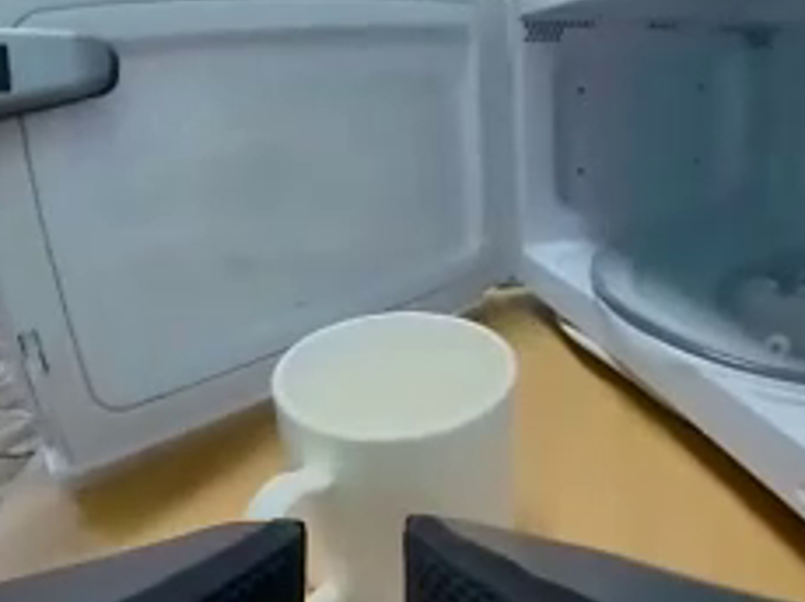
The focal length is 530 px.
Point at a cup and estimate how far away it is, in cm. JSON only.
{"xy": [393, 425], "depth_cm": 14.3}
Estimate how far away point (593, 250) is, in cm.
38.9
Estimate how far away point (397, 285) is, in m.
0.355
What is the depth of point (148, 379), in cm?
26.2
